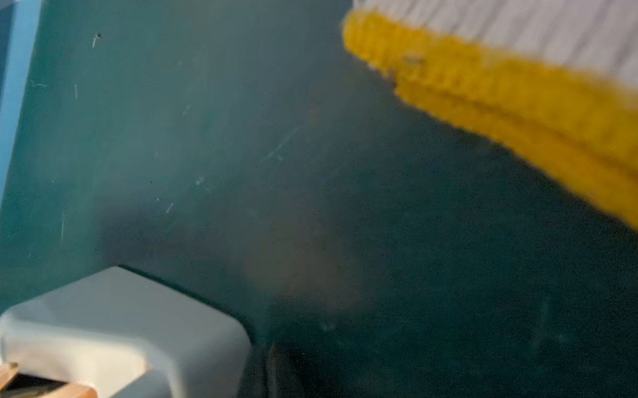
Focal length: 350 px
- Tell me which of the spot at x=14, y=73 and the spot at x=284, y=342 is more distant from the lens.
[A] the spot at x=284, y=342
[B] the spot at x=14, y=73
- [B] the spot at x=14, y=73
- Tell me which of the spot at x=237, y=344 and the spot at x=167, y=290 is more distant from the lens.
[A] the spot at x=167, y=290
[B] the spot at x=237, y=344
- [A] the spot at x=167, y=290
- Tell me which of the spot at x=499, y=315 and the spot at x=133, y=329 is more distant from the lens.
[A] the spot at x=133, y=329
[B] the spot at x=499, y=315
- [A] the spot at x=133, y=329
